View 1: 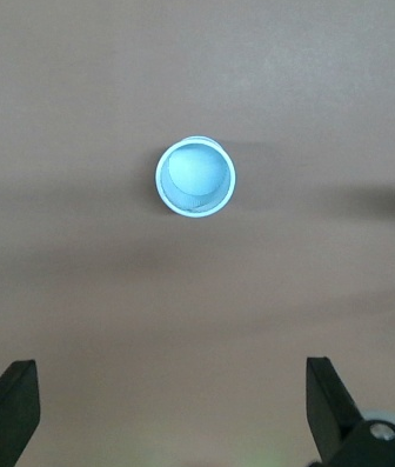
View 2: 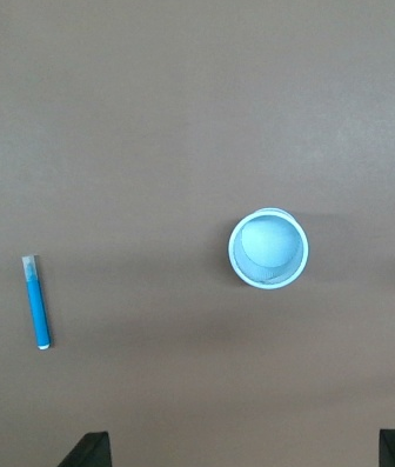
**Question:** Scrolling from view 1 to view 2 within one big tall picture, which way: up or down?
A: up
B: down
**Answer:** A: up

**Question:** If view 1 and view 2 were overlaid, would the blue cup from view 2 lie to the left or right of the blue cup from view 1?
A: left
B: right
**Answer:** B: right

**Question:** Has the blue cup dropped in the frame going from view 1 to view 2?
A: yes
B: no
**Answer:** A: yes

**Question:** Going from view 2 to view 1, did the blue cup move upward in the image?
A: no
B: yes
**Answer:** B: yes

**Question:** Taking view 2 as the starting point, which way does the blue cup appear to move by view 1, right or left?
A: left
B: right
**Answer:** A: left

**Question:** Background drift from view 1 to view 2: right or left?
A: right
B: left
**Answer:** A: right

